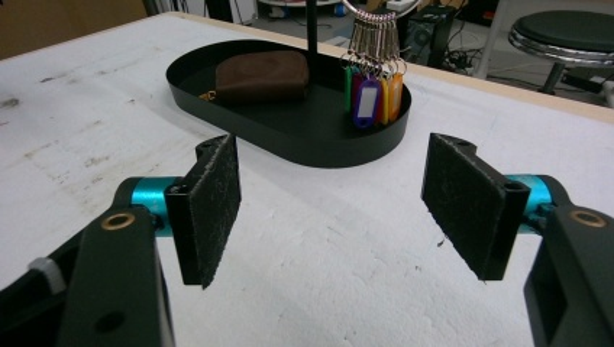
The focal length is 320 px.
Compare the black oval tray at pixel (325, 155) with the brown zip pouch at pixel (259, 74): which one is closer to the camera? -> black oval tray
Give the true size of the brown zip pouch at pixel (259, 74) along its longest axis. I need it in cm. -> 10.4
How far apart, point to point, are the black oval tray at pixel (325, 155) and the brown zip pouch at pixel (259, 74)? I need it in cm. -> 14.8
